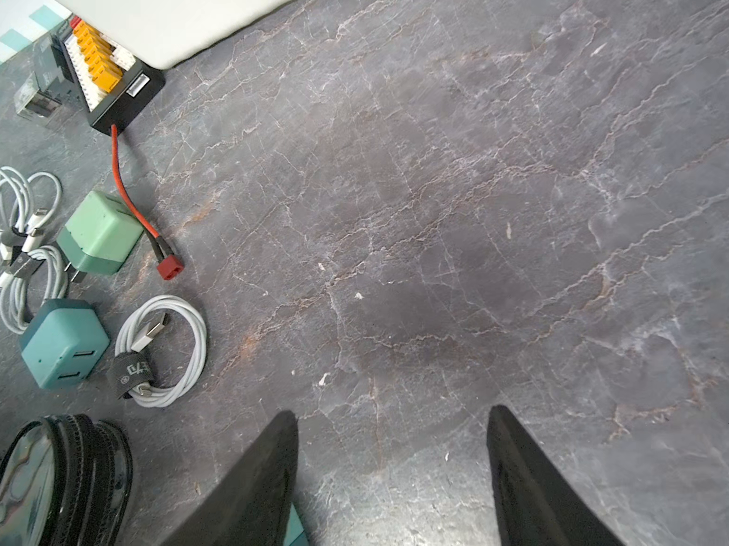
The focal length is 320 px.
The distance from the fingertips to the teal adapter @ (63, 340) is twenty-five centimetres.
